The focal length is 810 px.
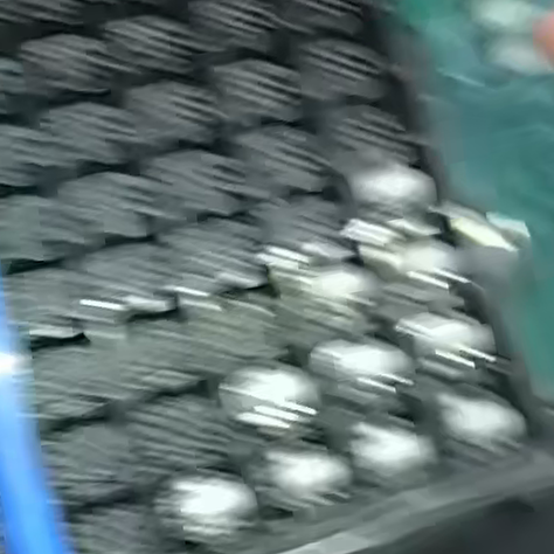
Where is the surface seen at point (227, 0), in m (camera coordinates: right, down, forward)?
(-0.023, -0.120, 0.356)

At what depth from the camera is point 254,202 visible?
0.339 m

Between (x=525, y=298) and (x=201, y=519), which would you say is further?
(x=525, y=298)

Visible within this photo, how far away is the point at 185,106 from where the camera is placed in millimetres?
341

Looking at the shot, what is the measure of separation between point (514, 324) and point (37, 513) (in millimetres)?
204

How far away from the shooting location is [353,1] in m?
0.359

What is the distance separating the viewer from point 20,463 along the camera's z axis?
29.0 cm

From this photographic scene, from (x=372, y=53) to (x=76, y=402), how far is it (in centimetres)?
18.9

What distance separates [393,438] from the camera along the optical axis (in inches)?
12.74

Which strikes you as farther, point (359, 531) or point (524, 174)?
point (524, 174)

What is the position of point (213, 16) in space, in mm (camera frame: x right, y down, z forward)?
(-29, -113, 353)

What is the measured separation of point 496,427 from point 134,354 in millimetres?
143

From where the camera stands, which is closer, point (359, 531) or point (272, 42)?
point (359, 531)

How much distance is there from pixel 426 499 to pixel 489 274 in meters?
0.095

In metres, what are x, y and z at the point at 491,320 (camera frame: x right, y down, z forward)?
(0.084, 0.018, 0.338)

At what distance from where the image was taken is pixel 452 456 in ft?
1.057

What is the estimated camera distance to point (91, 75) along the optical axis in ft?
1.107

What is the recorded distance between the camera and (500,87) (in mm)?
365

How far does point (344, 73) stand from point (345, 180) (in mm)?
47

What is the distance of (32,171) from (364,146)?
0.447ft

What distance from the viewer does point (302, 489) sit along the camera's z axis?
0.311m
